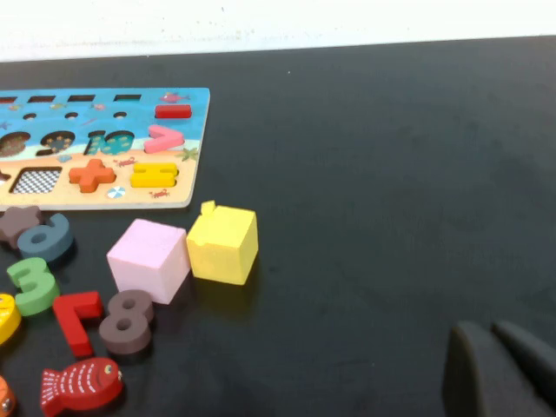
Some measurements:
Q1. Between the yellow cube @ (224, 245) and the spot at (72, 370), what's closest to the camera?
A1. Looks like the spot at (72, 370).

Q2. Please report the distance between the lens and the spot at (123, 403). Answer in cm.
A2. The depth is 29.0 centimeters.

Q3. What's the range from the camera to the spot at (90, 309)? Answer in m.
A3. Maybe 0.330 meters.

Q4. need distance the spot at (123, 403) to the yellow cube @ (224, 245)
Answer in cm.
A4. Looks like 10.8 centimeters.

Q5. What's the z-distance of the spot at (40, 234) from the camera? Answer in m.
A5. Around 0.379 meters.

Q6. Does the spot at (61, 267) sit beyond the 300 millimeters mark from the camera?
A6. Yes

